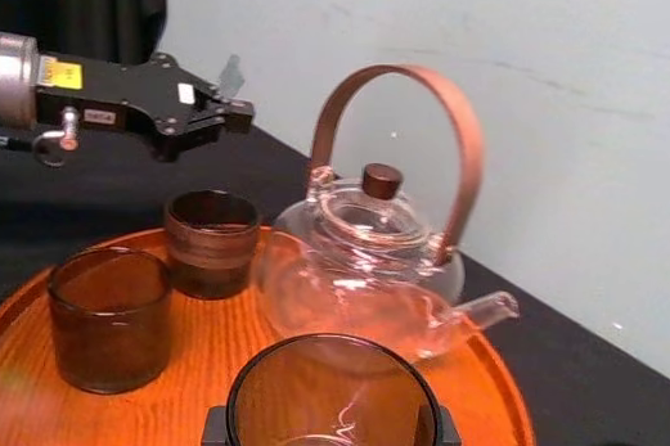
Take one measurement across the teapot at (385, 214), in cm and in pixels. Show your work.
Physical size ≈ 14.3 cm
Endpoints: (265, 240), (476, 195)
Size in the image = √((476 - 265)² + (240 - 195)²) = 216 px
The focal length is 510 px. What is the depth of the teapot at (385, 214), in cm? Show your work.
Depth = focal length · physical size / size in the image = 510 · 14.3 / 216 = 33.8 cm
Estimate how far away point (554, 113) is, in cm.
44.5
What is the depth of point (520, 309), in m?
0.46
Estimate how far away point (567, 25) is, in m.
0.42
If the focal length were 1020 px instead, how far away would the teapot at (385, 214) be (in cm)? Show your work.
Depth = focal length · physical size / size in the image = 1020 · 14.3 / 216 = 67.5 cm
